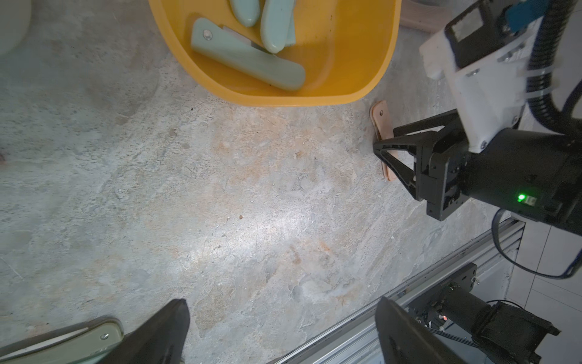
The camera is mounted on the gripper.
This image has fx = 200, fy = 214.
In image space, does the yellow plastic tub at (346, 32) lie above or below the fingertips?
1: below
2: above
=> 2
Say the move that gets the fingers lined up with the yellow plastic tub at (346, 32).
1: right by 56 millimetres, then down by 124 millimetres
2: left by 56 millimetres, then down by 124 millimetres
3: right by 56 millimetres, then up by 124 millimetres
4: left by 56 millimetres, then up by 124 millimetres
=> 3
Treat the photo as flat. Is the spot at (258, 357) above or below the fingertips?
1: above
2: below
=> 2
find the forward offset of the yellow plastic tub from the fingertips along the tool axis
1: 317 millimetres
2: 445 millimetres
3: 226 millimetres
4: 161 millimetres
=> 4
